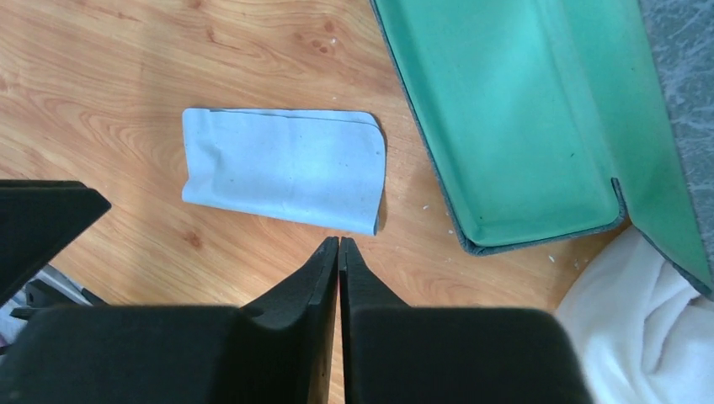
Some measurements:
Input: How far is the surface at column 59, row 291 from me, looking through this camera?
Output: Roughly 35.8 cm.
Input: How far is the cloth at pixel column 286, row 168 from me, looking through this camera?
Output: Roughly 21.8 cm.
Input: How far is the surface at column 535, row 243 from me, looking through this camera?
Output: Roughly 15.8 cm.
